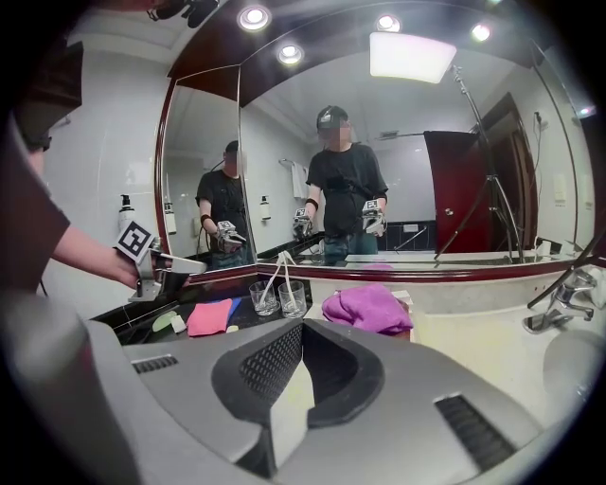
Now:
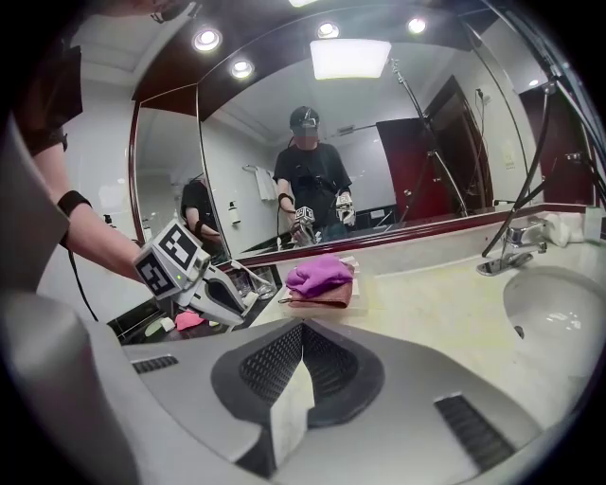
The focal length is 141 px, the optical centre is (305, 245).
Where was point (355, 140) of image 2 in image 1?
[397, 147]
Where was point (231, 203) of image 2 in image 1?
[263, 197]
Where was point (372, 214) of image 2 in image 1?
[405, 228]
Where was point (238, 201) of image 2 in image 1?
[270, 196]
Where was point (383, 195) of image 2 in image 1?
[421, 209]
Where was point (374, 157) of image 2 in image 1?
[415, 167]
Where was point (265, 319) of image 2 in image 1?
hidden
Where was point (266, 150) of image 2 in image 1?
[305, 145]
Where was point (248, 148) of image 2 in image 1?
[287, 141]
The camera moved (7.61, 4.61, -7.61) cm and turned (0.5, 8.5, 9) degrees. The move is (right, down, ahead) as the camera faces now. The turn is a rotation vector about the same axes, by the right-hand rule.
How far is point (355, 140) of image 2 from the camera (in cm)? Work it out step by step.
Same point in image 1: (397, 147)
Lens distortion: too large to triangulate
Estimated depth: about 202.2 cm
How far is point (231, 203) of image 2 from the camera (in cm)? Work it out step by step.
Same point in image 1: (263, 197)
Lens distortion: too large to triangulate
Estimated depth: about 96.6 cm
